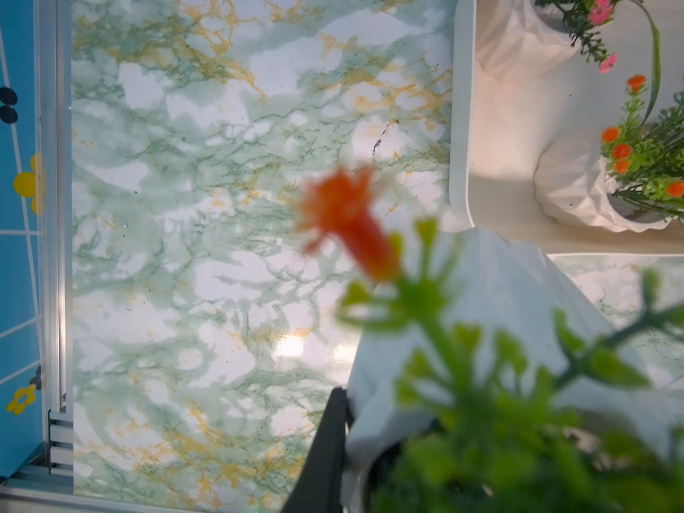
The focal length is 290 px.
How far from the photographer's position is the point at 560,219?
271mm

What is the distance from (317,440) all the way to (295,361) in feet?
0.93

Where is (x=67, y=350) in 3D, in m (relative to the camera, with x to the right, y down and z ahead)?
(-0.326, 0.104, 0.364)

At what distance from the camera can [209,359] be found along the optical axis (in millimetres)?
348

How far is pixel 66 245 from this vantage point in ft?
1.09

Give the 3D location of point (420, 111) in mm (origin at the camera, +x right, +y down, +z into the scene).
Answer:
(81, -139, 283)

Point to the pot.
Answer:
(508, 306)

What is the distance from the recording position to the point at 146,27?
27.9 cm

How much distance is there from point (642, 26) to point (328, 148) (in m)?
0.33

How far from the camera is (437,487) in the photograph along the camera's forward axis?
0.07 meters

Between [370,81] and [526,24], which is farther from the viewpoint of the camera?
[370,81]

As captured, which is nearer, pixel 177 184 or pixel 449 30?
pixel 449 30

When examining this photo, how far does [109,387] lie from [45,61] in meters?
0.35

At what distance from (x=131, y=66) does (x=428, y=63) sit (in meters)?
0.30

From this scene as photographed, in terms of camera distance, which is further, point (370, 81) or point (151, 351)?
point (151, 351)

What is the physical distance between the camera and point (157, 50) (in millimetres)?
283

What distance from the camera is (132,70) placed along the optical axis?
288 mm

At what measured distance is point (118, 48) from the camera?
0.934 ft
